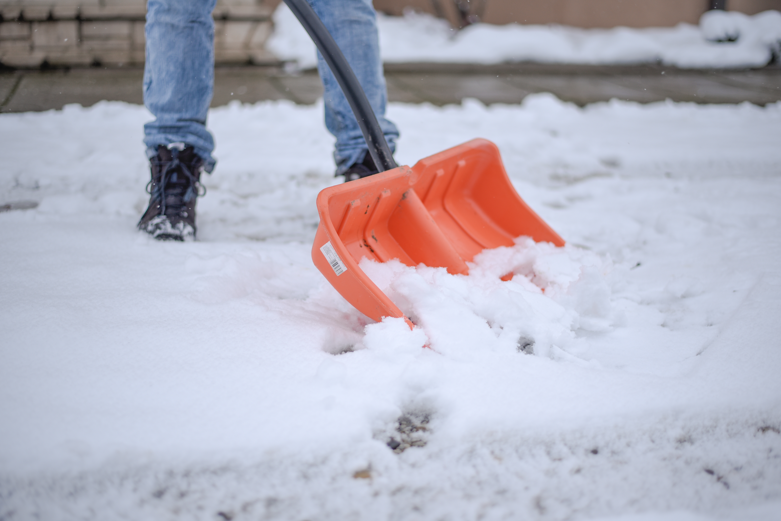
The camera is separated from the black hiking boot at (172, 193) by 1.65 meters.
